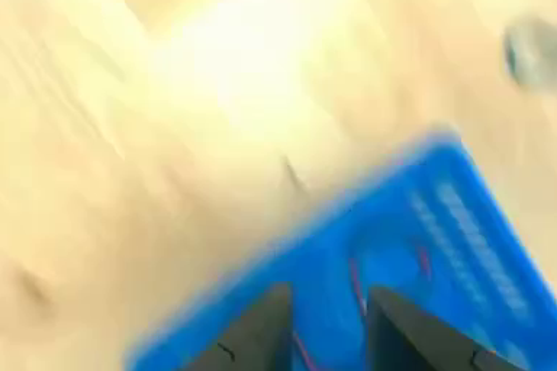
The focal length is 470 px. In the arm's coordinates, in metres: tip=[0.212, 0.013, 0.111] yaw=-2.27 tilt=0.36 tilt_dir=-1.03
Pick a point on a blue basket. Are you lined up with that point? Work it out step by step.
Blue basket: pixel (418, 238)
Going straight down, the gripper lands at: (282, 251)
Offset right in the picture ≈ 0.069 m
Offset up in the picture ≈ 0.006 m
Picture right, in the arm's axes = (cos(yaw), sin(yaw)) = (cos(-2.27), sin(-2.27)) = (-0.644, -0.765)
Picture up, in the arm's axes = (-sin(yaw), cos(yaw)) = (0.765, -0.644)
Move = offset right × picture right + offset up × picture up = 0.069 × (-0.644, -0.765) + 0.006 × (0.765, -0.644) = (-0.040, -0.057) m
Target = tip + move = (0.212, 0.013) + (-0.040, -0.057) = (0.172, -0.044) m
Length of the move = √((-0.040)² + (-0.057)²) = 0.070 m
Lined up (within 0.02 m)? 0.070 ≥ 0.02, so no
